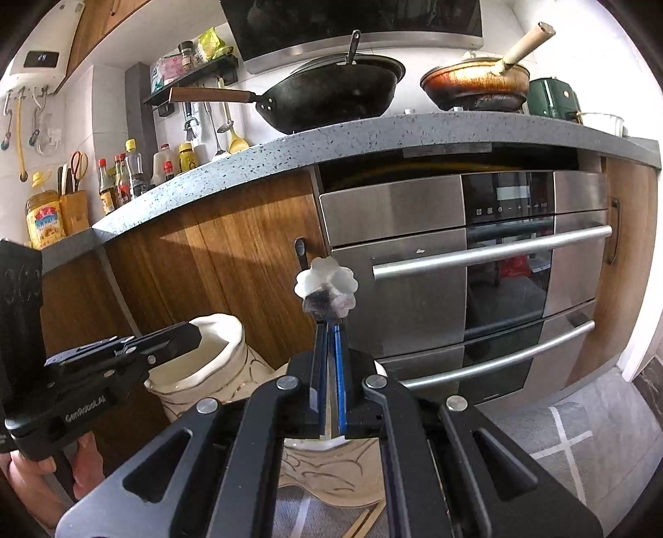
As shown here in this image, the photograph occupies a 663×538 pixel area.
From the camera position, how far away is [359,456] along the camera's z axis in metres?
0.112

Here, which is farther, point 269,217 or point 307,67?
point 307,67

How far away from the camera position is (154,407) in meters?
0.454

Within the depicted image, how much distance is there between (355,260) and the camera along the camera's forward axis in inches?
14.09

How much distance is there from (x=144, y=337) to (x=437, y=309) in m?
0.384

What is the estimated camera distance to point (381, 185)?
31.5 cm

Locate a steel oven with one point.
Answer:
(414, 257)

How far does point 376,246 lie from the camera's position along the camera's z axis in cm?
34.8

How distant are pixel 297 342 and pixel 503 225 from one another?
384 mm

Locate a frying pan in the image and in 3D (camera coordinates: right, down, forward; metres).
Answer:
(473, 83), at (0.322, -0.419, 0.382)

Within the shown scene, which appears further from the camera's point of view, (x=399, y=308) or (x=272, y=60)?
(x=272, y=60)

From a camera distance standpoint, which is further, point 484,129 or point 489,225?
point 489,225

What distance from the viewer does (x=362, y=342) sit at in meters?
0.412

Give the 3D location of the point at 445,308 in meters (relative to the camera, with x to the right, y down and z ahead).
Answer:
(0.187, 0.060, 0.376)

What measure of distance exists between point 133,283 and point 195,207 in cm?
24.1

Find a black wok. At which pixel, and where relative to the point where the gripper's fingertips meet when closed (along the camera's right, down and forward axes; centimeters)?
[331, 95], offset (0.6, -38.4, 29.0)

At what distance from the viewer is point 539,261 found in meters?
0.330

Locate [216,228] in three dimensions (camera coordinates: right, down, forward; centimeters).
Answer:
(-16.7, -6.5, 35.3)

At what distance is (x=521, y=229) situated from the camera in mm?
314

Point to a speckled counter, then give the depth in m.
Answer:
[373, 132], 0.265 m

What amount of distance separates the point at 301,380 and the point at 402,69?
0.645 metres
